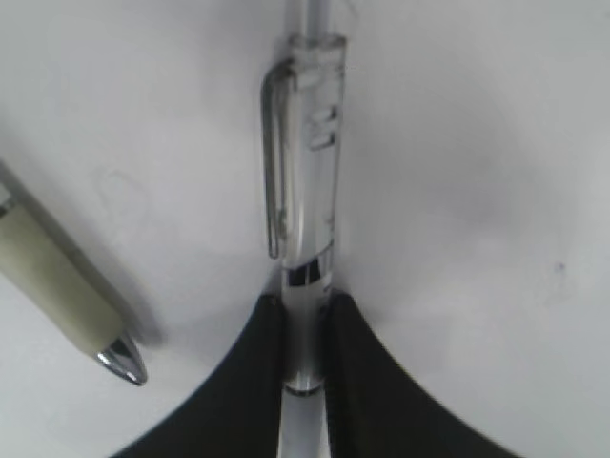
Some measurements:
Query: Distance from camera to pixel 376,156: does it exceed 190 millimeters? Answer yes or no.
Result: No
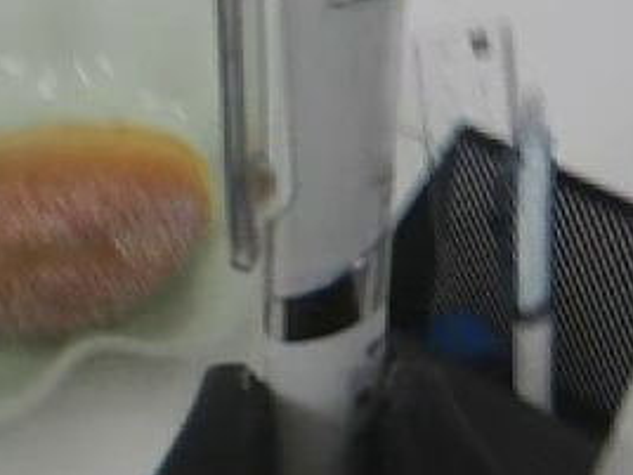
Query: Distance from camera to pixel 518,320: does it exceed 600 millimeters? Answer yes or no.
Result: No
